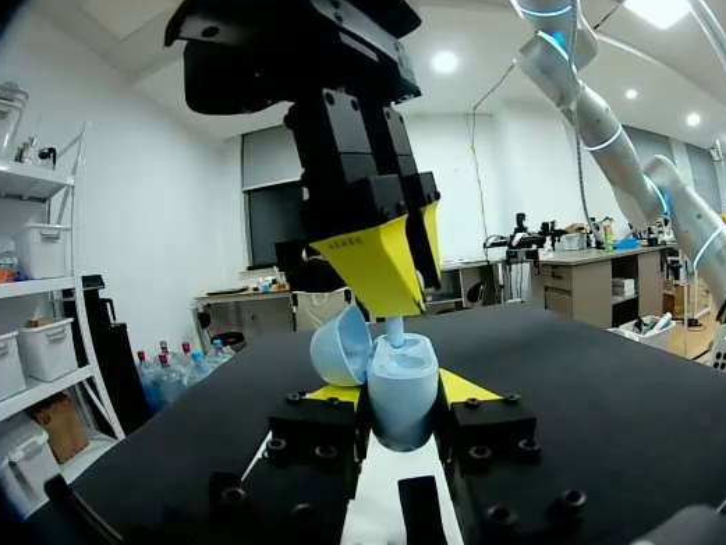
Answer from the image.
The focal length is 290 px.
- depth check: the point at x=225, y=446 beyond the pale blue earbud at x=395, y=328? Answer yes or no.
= Yes.
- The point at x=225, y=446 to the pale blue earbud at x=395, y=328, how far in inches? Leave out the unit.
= 10
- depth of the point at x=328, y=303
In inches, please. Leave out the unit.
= 74
